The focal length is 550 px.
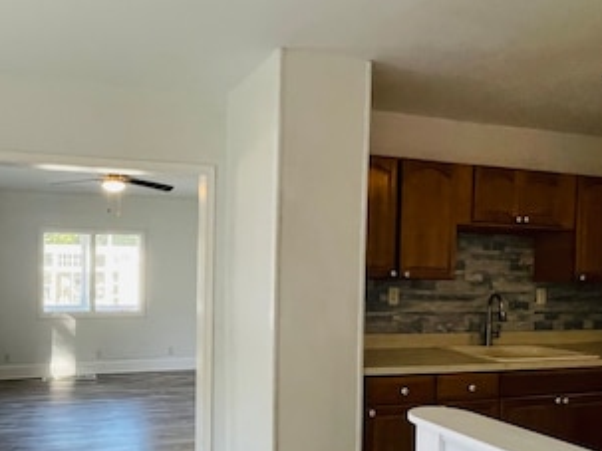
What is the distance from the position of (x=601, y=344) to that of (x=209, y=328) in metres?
3.00

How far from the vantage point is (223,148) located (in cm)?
345

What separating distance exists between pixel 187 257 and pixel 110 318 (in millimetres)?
1401

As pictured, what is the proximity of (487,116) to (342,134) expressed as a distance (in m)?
1.56

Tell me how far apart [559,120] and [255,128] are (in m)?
2.32

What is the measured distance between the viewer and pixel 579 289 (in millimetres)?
4720

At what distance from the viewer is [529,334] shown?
4423mm

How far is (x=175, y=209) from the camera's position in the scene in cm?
760

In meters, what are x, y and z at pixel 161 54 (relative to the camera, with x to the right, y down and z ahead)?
(-0.72, -0.85, 2.76)

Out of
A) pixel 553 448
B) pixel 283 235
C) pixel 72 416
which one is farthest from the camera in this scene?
pixel 72 416

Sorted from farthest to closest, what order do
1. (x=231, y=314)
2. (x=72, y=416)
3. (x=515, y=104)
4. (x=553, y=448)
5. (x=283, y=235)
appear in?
1. (x=72, y=416)
2. (x=515, y=104)
3. (x=231, y=314)
4. (x=283, y=235)
5. (x=553, y=448)

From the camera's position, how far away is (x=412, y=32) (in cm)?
271

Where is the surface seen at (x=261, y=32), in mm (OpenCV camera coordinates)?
(-211, -860, 2604)

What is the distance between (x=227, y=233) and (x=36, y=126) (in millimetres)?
1276

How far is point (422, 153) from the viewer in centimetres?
409

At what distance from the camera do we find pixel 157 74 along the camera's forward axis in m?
3.03

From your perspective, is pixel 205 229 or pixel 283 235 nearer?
pixel 283 235

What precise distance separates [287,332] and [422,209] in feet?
4.37

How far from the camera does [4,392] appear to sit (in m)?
5.57

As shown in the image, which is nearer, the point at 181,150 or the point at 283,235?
the point at 283,235

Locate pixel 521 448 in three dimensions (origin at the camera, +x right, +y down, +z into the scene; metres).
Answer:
(0.50, 0.53, 1.38)

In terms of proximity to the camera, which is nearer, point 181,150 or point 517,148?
point 181,150

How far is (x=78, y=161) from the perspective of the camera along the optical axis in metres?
3.01
